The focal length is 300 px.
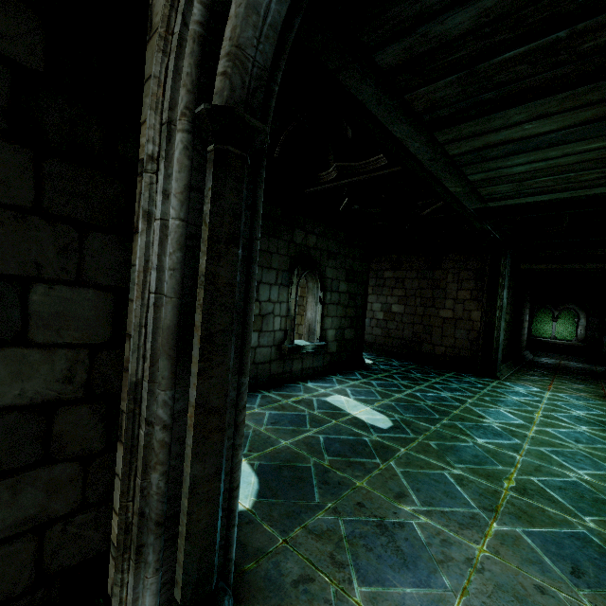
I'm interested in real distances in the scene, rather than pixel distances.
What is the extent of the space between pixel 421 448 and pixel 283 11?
5.12 meters

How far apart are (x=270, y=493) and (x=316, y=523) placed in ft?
1.99

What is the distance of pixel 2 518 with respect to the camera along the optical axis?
1.64 meters

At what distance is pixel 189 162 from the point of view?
1631 millimetres

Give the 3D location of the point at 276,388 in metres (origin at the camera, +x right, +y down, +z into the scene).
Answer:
(-0.59, 1.96, 6.92)

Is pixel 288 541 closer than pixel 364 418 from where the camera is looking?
Yes

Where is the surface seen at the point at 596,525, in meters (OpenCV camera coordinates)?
(3.03, 2.31, 3.13)

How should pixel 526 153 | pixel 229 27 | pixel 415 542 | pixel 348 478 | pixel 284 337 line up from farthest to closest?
pixel 284 337 > pixel 526 153 > pixel 348 478 > pixel 415 542 > pixel 229 27

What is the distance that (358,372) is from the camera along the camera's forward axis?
9.16 metres

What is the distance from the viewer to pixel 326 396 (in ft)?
21.8

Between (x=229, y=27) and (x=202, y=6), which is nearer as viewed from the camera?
(x=202, y=6)

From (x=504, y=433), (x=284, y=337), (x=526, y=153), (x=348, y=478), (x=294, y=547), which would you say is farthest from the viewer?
(x=284, y=337)

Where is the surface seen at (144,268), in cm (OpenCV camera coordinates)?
(-89, -19, 170)

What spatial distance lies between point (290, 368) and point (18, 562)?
19.7 feet

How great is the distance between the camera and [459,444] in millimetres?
4785

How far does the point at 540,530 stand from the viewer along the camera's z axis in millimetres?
2996

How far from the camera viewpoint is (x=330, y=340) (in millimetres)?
8734

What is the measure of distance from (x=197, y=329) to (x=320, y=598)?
211cm

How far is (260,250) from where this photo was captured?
6.64 metres

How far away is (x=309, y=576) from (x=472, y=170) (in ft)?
18.4

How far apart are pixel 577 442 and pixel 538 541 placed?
3.46 m

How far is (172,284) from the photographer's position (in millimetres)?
1614

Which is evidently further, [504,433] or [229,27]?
[504,433]
